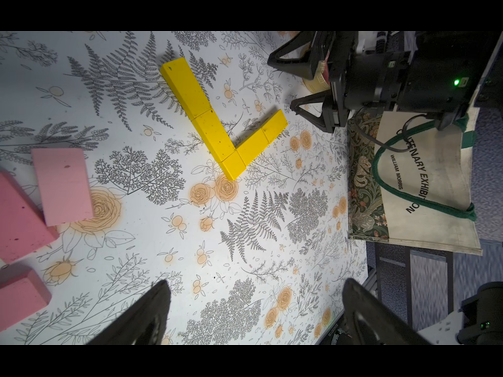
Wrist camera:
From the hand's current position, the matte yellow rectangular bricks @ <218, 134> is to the left.
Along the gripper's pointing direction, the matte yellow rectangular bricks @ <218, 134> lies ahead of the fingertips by one hundred seventy-seven millimetres.
